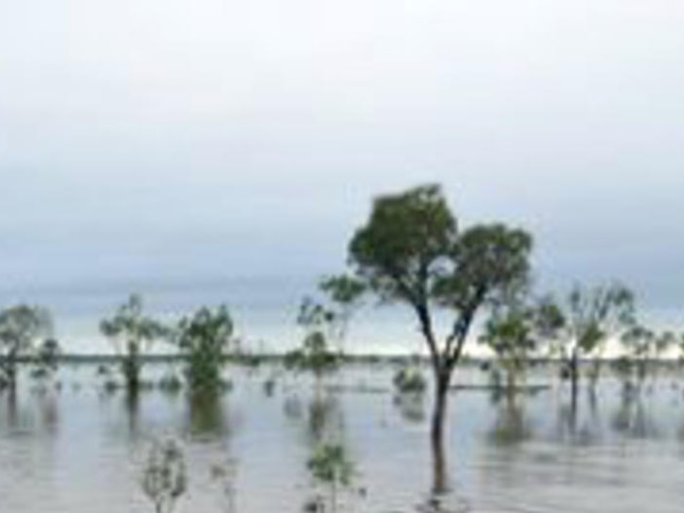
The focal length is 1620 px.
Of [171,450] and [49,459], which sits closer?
[171,450]

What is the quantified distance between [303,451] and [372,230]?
1188 centimetres

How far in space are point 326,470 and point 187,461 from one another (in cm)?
2929

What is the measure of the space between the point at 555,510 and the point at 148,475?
54.8 feet

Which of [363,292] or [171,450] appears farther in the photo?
[363,292]

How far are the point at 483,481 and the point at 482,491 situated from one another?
3.67 metres

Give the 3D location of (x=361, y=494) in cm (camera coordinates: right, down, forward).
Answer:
(56, 704, 4803)

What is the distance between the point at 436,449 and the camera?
241 ft

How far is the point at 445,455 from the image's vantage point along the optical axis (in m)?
72.8

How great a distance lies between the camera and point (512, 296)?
7241 centimetres

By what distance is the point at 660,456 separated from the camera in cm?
7518

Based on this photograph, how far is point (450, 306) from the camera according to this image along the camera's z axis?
69.8m

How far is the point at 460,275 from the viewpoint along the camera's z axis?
6990cm

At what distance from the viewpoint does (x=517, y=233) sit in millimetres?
71029

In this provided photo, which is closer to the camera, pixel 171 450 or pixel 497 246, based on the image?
pixel 171 450

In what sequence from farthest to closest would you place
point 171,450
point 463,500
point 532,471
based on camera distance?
point 532,471 > point 463,500 > point 171,450

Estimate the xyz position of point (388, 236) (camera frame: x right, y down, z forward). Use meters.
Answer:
(1.98, -0.86, 69.22)

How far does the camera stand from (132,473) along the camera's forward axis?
6010 centimetres

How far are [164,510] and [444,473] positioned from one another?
17.9 metres

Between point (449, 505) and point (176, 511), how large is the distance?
357 inches

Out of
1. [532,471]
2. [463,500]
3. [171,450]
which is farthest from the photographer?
[532,471]

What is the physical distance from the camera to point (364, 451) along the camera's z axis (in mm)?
75309

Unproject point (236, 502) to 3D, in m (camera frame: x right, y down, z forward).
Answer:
(-3.26, 7.59, 50.15)
